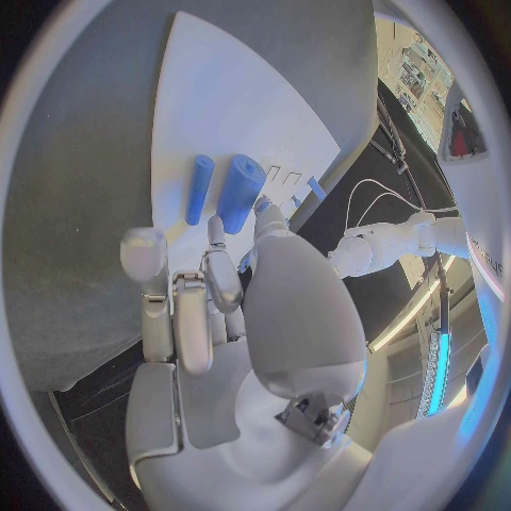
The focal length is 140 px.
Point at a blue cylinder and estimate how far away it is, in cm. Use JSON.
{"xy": [202, 169], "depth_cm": 8.7}
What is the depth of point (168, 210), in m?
0.106
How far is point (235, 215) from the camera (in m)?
0.131
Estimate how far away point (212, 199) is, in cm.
13.6
